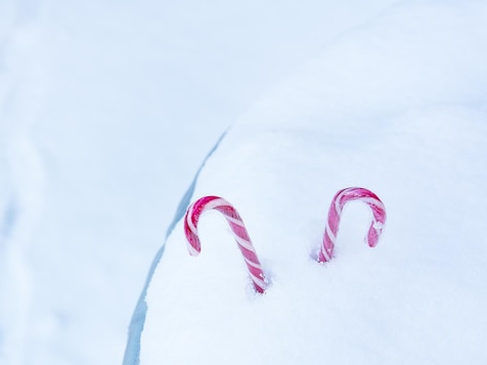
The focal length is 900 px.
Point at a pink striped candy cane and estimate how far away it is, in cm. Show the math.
Pixel: (236, 234)
Edges: (193, 203), (268, 285)
Size in the image = sqrt((268 - 193)^2 + (285 - 203)^2) = 111 px
Actual size: about 7.9 cm
Depth = focal length * actual size / size in the image = 900 * 7.9 / 111 = 64.1 cm
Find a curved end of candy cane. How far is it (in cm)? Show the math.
Pixel: (337, 218)
Edges: (317, 260), (377, 195)
Size in the image = sqrt((377 - 317)^2 + (260 - 195)^2) = 88 px
Actual size: about 6.3 cm
Depth = focal length * actual size / size in the image = 900 * 6.3 / 88 = 64.4 cm
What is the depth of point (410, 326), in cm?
65.4
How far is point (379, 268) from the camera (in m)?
0.675
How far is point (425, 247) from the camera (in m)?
0.686
